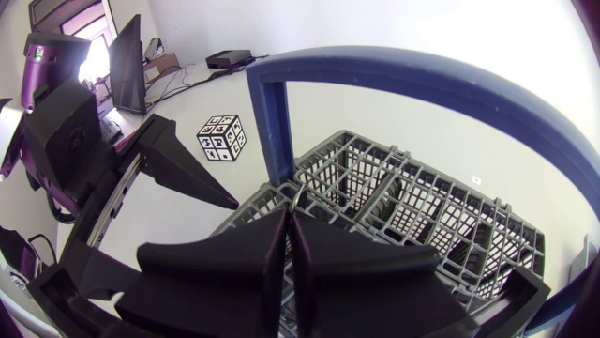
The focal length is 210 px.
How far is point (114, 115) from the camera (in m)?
0.819
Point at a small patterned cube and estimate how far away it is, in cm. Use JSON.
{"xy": [222, 138], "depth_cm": 33.8}
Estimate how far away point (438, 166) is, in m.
0.282
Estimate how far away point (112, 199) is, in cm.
10.1
